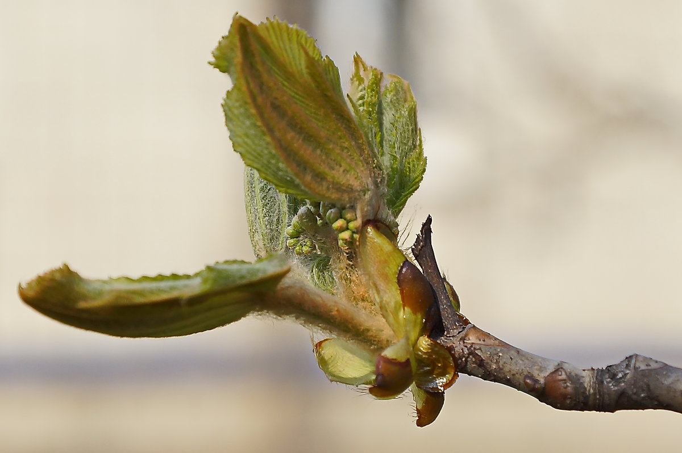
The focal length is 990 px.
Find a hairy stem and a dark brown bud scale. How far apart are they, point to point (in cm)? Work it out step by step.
Hairy stem: at (328, 313), depth ≈ 15.6 cm
Dark brown bud scale: at (414, 288), depth ≈ 15.5 cm
Gap in the image plane ≈ 1.4 cm
Depth gap = 15.6 - 15.5 = 0.1 cm
Straight-line distance = √(gap in the image plane² + depth gap²) = √(1.4² + 0.1²) = 1.4 cm
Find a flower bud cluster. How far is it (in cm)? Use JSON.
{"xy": [320, 221], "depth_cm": 16.4}
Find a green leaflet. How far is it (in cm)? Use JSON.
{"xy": [156, 297], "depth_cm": 14.2}
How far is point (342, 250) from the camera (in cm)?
16.5
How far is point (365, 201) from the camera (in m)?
0.16
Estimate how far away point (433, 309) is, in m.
0.16
